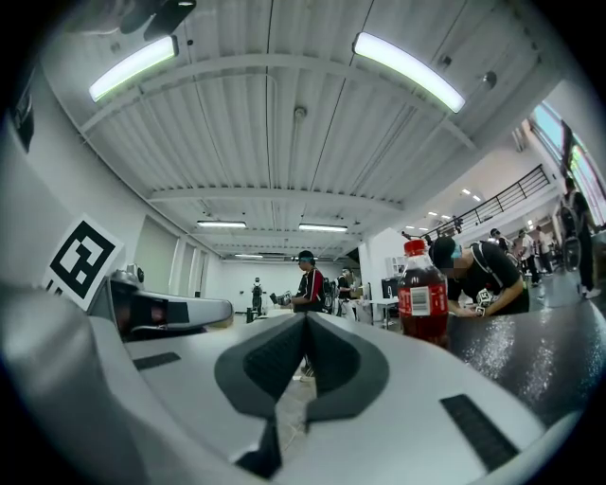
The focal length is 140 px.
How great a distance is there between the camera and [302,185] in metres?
2.328

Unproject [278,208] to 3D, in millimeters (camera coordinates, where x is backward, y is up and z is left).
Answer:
(-3012, 715, 571)

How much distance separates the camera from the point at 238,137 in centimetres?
141.7

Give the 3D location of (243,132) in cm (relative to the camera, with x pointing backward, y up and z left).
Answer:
(-135.8, 129.0, 72.1)

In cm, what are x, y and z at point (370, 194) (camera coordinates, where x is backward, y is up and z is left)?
(-252.7, 90.8, -125.4)

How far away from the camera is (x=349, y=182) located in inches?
88.27

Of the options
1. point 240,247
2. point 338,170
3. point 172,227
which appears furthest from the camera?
point 240,247

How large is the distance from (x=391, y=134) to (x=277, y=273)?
4.948 metres

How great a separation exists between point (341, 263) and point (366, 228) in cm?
200.1

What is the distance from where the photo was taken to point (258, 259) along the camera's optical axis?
5207mm

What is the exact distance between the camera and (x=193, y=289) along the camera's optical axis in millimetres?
4177

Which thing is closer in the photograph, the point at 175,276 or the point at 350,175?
the point at 350,175

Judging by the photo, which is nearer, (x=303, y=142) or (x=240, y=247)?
(x=303, y=142)

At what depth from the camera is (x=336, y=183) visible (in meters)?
2.275

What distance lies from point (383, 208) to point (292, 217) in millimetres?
2034

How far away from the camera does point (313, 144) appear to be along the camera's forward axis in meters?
1.589

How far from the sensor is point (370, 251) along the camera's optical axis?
3.882 m

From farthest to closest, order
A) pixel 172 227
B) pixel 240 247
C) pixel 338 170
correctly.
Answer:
pixel 240 247 > pixel 172 227 > pixel 338 170

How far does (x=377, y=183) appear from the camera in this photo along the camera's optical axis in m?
2.224

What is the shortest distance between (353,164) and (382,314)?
3311 mm

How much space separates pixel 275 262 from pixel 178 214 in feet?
11.344

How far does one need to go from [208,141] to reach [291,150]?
1.082m
